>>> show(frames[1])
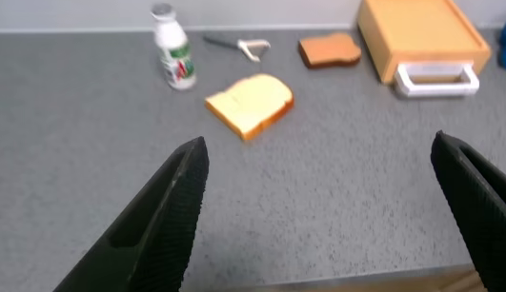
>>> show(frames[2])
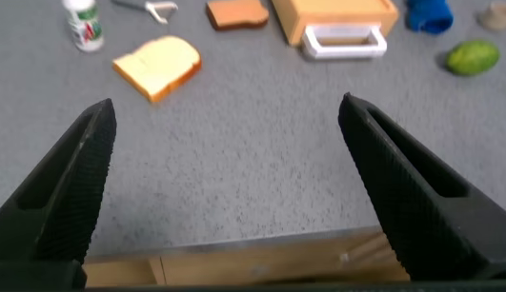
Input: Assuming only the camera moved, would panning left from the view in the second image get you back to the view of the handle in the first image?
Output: yes
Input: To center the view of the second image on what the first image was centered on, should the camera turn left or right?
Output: left
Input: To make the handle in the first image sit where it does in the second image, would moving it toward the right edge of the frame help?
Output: no
